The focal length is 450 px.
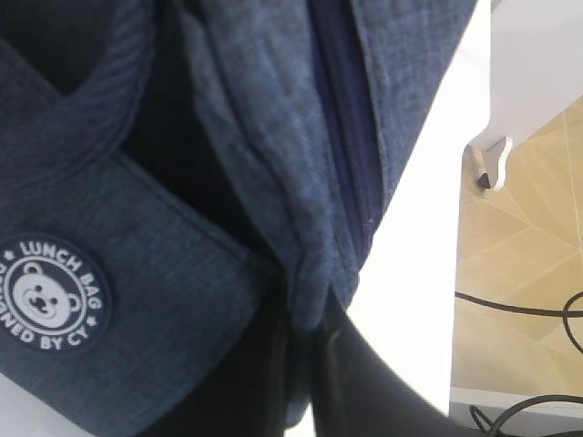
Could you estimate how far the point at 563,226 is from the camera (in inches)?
71.84

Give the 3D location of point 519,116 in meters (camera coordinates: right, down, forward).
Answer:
(0.776, -0.296, 1.539)

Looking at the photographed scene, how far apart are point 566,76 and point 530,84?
3.63 inches

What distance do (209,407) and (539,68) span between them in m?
1.467

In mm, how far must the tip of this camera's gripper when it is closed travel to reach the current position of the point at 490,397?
790

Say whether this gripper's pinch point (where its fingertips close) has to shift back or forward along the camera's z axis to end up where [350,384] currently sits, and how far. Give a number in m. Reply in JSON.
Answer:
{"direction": "back", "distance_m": 0.045}

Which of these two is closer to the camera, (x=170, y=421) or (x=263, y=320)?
(x=170, y=421)

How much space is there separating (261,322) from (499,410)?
2.640ft

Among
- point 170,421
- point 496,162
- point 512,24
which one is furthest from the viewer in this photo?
point 496,162

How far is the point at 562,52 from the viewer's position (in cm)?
121.1

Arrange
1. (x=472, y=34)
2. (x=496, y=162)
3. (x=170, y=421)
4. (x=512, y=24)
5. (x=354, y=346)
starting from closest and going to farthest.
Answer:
1. (x=170, y=421)
2. (x=354, y=346)
3. (x=472, y=34)
4. (x=512, y=24)
5. (x=496, y=162)

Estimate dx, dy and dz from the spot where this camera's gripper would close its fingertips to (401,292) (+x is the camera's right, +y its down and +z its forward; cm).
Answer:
(5.6, 1.2, 11.9)

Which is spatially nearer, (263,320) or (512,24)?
(263,320)

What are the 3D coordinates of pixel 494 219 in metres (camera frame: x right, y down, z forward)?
(0.763, 0.060, 1.700)

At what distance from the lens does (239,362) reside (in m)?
0.082

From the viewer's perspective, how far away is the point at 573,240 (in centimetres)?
180.4

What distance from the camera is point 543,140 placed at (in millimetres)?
2065

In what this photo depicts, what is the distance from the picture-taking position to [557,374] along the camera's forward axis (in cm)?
142.5

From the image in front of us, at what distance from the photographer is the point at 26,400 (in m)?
0.156

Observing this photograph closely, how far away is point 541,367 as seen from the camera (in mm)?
1414

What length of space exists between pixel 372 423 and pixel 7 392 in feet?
0.477

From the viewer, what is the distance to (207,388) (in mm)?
74

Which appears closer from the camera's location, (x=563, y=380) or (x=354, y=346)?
(x=354, y=346)

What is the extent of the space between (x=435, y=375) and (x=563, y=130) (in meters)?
2.344

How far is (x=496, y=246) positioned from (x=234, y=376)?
1736 millimetres

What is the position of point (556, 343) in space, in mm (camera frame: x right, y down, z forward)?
(869, 459, 1486)

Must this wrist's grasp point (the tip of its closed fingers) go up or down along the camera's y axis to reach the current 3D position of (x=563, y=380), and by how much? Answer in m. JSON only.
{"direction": "down", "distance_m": 0.520}
